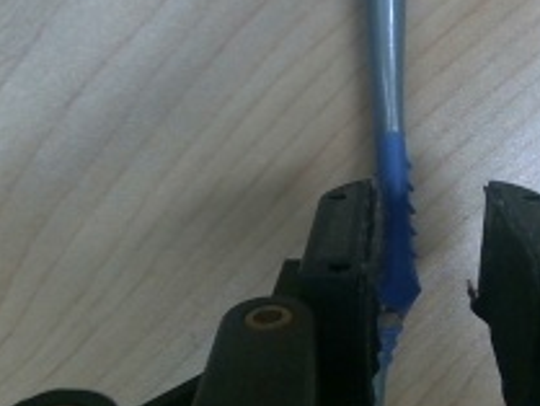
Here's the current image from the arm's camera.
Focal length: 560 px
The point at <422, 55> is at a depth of 12 centimeters.
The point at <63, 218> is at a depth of 13 centimeters.
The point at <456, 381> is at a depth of 13 centimeters.
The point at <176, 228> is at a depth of 13 centimeters.
